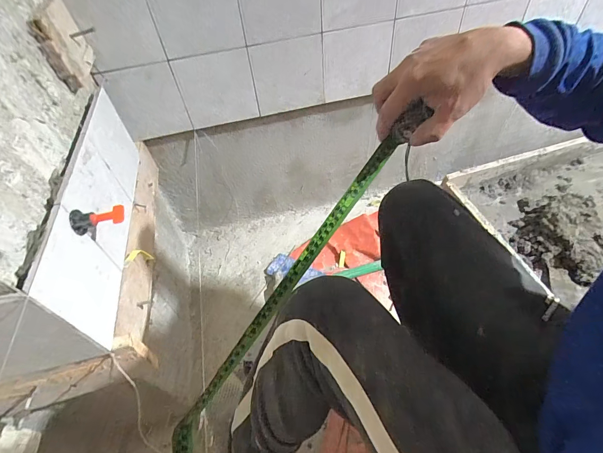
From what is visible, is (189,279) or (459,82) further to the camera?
(189,279)

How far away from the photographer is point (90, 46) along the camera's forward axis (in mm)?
584

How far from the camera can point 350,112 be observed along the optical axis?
808 millimetres

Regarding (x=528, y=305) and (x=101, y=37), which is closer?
(x=528, y=305)

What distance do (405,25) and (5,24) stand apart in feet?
2.085

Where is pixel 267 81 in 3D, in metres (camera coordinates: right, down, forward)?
(-0.072, -0.310, 0.712)

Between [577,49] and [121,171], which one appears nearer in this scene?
[577,49]

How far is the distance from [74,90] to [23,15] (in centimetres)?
10.5

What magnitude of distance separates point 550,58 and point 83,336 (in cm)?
57.5

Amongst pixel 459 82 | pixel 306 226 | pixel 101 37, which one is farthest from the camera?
pixel 306 226

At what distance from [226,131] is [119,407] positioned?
629 millimetres

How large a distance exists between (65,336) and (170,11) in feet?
1.798

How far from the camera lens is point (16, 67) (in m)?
0.410

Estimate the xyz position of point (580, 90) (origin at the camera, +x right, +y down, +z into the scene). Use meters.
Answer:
(0.287, -0.140, 0.342)

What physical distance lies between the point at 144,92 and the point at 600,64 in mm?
705

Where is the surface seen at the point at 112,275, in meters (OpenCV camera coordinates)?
(-0.270, 0.070, 0.475)

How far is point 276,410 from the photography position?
44.6 centimetres

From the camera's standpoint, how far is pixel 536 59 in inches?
12.40

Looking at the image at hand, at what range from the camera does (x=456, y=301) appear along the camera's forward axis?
459 millimetres

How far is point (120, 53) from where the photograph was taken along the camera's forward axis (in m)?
0.611

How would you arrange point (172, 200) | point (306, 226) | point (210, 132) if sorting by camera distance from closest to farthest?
point (210, 132)
point (172, 200)
point (306, 226)

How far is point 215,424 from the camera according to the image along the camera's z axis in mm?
681

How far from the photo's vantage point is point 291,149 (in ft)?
2.855
